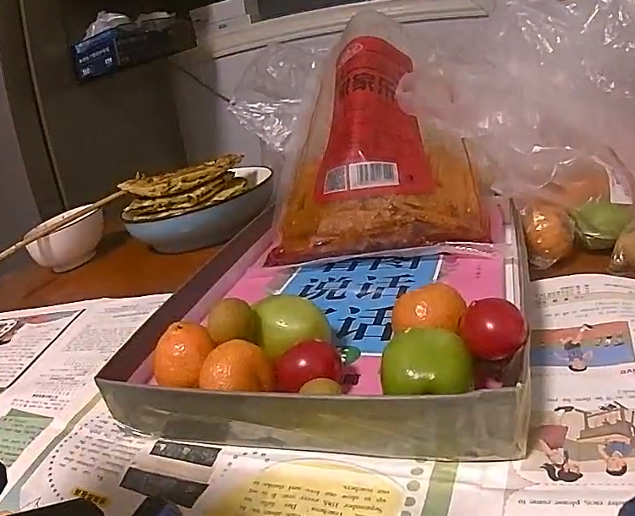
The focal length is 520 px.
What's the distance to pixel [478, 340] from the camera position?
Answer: 8.5 in
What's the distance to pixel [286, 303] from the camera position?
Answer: 11.2 in
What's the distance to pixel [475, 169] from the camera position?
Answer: 16.4 in
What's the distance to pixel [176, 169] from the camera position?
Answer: 59.1 in
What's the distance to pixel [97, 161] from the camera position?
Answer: 45.6 in
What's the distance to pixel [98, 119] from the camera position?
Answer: 45.4 in
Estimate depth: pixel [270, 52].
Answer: 24.4 in
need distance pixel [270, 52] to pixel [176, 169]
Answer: 37.4 in
